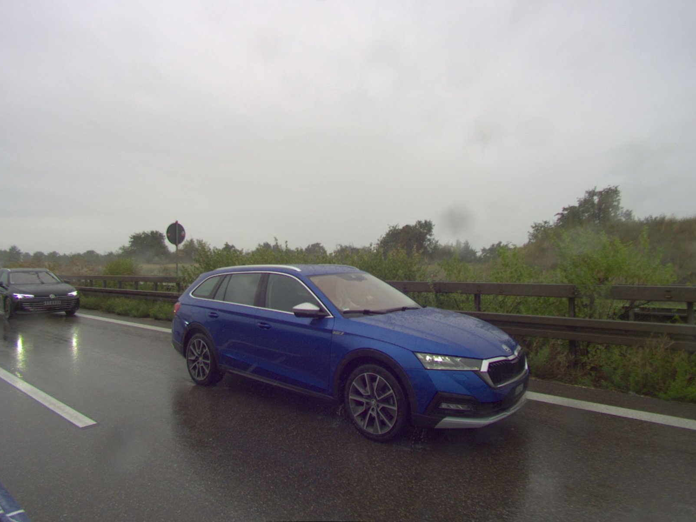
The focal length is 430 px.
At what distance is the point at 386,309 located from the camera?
15.3ft

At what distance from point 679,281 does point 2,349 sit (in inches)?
436

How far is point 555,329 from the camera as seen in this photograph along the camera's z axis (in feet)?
20.3

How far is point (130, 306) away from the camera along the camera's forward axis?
13.1 metres

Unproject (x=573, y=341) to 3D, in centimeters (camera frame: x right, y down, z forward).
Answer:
(313, 108, 625)

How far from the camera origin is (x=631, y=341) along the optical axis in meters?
5.51

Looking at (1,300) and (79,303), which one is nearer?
(1,300)

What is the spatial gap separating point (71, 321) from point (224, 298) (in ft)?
30.3

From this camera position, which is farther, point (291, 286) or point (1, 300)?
point (1, 300)

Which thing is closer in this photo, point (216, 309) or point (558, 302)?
point (216, 309)

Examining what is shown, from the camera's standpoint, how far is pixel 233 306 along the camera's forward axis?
4904mm

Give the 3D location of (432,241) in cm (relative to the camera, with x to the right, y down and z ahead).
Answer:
(1505, -338, 7940)

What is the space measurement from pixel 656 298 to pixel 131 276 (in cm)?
1564

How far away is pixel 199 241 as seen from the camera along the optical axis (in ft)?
38.2

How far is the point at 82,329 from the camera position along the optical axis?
10.6 meters

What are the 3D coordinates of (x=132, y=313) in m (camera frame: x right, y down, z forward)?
(-6.56, 1.56, 12.82)

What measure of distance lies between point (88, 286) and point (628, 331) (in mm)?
17912

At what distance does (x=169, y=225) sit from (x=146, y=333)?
5.64 m

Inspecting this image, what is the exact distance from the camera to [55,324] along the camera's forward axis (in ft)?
37.8

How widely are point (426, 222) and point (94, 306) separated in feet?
228

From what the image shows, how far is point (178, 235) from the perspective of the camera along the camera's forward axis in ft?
48.6

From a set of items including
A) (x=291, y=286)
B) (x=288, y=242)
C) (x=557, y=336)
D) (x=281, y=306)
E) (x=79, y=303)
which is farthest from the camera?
(x=79, y=303)

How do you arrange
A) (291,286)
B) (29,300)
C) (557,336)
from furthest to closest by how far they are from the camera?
(29,300) → (557,336) → (291,286)
